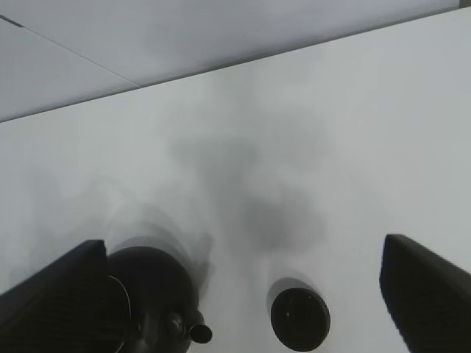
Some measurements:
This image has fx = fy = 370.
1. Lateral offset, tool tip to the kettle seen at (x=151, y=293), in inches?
2.7in left
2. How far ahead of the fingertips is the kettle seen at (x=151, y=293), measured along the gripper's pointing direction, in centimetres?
15.9cm
